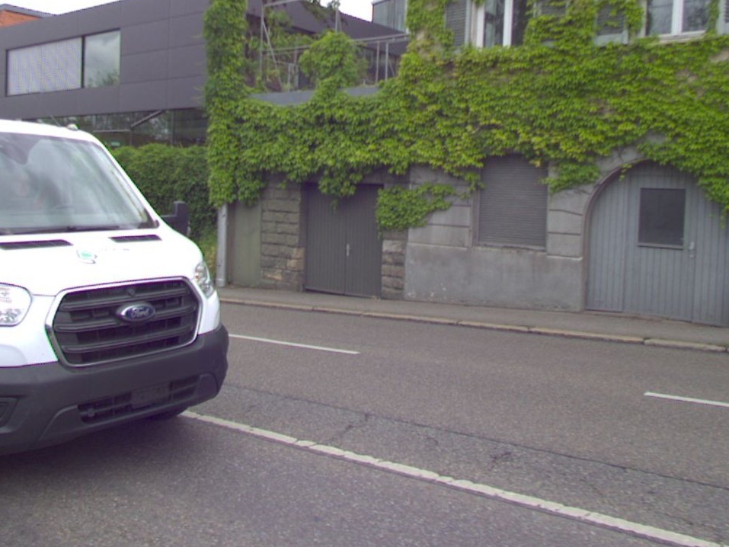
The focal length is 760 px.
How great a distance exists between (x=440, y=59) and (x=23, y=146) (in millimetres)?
8093

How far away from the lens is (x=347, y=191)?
1399 centimetres

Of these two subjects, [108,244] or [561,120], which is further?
[561,120]

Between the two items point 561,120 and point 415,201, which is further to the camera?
point 415,201

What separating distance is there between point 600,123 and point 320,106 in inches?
203

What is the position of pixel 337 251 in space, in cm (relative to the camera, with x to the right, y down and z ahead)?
(-53, -43, 1460)

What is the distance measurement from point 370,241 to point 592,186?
429 cm

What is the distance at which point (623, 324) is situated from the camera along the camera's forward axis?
10726mm

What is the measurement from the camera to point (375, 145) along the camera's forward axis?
1331 cm

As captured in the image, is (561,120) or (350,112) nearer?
(561,120)

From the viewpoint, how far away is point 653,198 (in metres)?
11.1

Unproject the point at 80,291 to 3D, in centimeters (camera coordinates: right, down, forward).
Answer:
(-190, 12, 497)

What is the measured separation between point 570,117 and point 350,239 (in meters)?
4.77

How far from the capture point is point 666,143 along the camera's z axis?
1067cm

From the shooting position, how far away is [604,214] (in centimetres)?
1153

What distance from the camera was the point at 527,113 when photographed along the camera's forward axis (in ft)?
38.5

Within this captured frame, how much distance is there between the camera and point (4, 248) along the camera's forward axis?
4.67 metres

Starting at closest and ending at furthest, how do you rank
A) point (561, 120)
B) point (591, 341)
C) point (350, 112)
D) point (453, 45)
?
point (591, 341), point (561, 120), point (453, 45), point (350, 112)

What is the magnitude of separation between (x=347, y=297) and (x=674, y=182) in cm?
583

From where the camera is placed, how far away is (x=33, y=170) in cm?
608

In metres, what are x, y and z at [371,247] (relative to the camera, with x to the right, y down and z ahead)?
(0.11, -0.46, 14.12)

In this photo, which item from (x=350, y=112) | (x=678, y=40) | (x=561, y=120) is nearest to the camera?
(x=678, y=40)

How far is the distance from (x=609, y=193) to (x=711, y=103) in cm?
184
